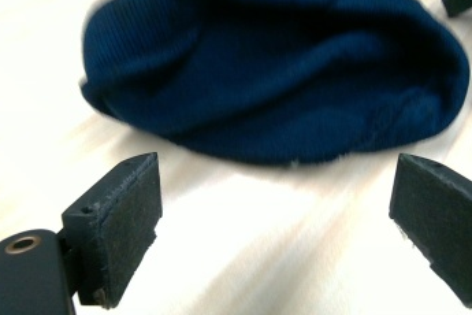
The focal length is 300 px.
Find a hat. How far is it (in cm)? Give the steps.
Position in the image: (275, 76)
Opposite edges: (86, 76), (468, 76)
Apparent size = 468 - 86 = 382 px
Actual size: about 20.9 cm
Distance = focal length * actual size / apparent size = 300 * 20.9 / 382 = 16.4 cm
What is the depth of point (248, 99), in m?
0.17
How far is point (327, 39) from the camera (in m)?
0.17
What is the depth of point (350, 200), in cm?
16.1
